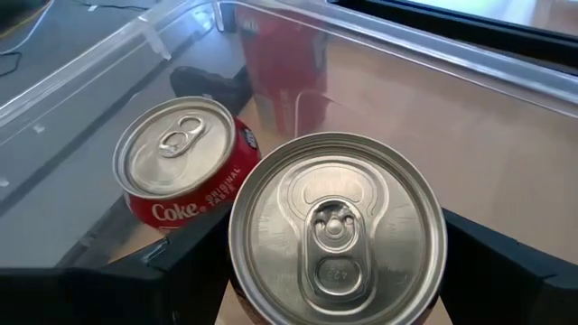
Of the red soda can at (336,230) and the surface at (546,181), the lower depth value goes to the red soda can at (336,230).
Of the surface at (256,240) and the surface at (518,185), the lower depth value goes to the surface at (256,240).
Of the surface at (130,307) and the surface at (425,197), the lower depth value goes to the surface at (130,307).
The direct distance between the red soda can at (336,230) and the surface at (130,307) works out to 0.054 metres.
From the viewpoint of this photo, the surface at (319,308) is 0.079 metres away.
